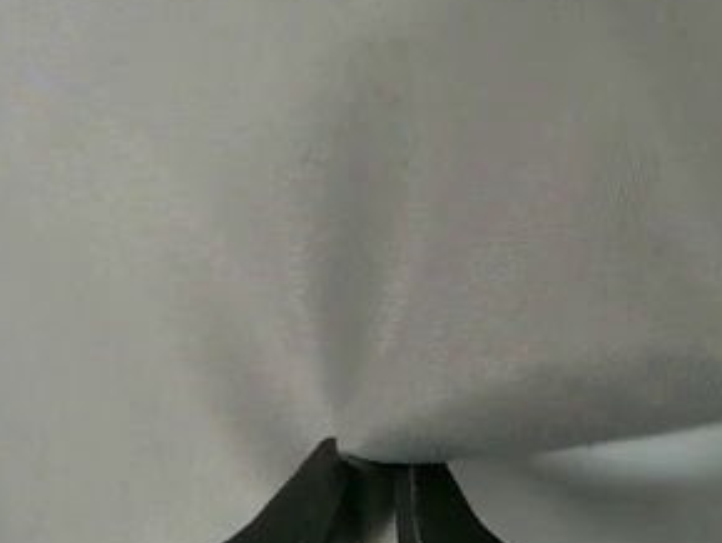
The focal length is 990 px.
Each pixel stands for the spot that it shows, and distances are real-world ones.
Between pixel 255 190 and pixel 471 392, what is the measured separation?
0.202 feet

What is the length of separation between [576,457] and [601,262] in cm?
2.9

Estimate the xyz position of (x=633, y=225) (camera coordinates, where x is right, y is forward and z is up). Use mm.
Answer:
(34, 122, 6)

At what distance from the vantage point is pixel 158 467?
224 mm

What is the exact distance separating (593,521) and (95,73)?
0.14 m

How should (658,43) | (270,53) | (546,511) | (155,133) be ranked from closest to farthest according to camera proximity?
(658,43) < (546,511) < (270,53) < (155,133)

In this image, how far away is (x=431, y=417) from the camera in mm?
141

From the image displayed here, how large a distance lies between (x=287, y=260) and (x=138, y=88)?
54 mm

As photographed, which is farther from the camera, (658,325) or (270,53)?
(270,53)

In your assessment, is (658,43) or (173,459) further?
(173,459)

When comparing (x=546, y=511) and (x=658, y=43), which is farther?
(x=546, y=511)

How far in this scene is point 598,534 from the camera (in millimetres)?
136

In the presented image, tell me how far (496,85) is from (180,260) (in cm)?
8.8

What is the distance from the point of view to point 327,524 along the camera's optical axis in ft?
0.34

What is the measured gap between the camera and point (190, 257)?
0.20m

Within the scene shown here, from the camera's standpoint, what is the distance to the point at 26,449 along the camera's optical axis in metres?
0.28

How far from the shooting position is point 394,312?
15.4 centimetres

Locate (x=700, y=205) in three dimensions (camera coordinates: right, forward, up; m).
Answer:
(0.040, 0.114, 0.008)

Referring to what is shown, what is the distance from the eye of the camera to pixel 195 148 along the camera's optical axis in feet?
0.62

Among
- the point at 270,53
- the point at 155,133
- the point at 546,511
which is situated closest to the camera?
the point at 546,511

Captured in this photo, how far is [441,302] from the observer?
144 millimetres

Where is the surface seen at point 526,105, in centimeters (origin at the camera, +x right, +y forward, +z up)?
(2.2, 13.3, 2.2)

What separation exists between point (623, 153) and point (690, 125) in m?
0.01
